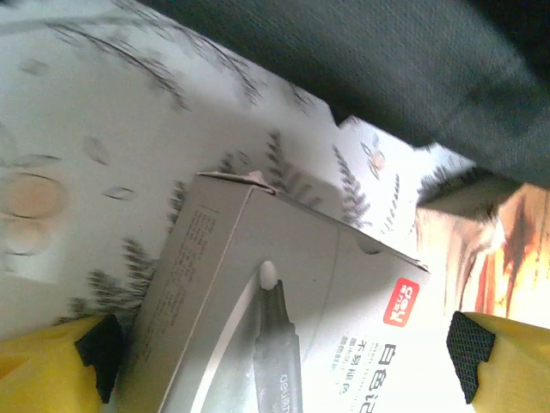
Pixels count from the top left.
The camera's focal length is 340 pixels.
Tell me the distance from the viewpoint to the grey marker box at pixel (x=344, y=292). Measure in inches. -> approx. 3.7 inches
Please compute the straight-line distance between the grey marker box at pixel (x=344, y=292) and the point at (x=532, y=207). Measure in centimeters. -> approx. 17.3 centimeters
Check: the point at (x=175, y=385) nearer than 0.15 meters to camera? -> yes
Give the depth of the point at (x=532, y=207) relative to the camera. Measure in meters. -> approx. 0.199 meters
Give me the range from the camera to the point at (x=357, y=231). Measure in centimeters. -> approx. 9.5 centimeters
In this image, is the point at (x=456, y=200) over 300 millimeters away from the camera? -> no
